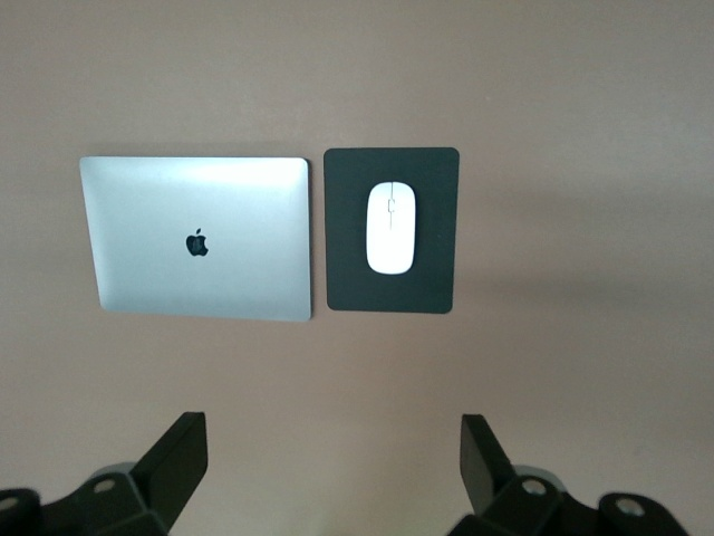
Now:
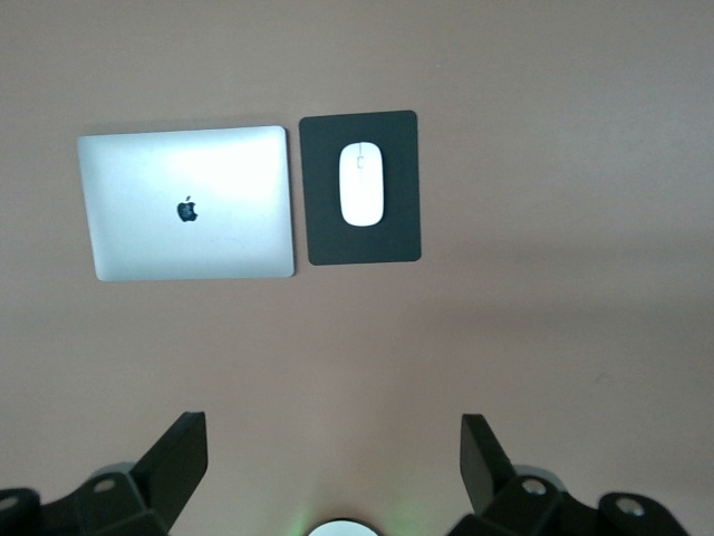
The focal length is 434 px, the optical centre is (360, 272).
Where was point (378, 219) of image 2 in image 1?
[407, 267]
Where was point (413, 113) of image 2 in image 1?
[455, 151]
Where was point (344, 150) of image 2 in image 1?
[373, 189]
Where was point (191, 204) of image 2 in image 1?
[201, 238]
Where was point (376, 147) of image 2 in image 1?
[410, 189]
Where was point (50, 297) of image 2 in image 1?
[53, 323]
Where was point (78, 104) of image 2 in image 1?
[81, 121]
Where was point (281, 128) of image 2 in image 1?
[303, 161]
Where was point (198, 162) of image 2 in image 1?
[210, 192]
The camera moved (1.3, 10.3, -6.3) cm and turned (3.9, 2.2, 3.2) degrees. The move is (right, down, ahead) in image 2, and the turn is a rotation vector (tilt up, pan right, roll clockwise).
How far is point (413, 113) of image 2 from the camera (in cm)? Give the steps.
In image 1: (455, 151)
Lens distortion: small
With the camera's turn undone = (455, 151) rotated by (-3.9, -2.2, -3.2) degrees = (430, 179)
Parallax in y = 179 - 113 = 66 px
Pixels from centre = 179 - 272 = -93 px
Depth = (focal length · move down - pixels from centre · move ahead) / parallax = (434 · 10.3 - (-93) · (-6.3)) / 66 = (4470.2 - 585.9) / 66 = 3884.3 / 66 = 58.9 cm
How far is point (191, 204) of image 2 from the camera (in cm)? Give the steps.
In image 1: (201, 238)
Lens distortion: small
With the camera's turn undone = (201, 238) rotated by (-3.9, -2.2, -3.2) degrees = (181, 277)
Parallax in y = 277 - 204 = 73 px
Pixels from centre = 277 - 272 = 5 px
Depth = (focal length · move down - pixels from centre · move ahead) / parallax = (434 · 10.3 - 5 · (-6.3)) / 73 = (4470.2 - (-31.5)) / 73 = 4501.7 / 73 = 61.7 cm
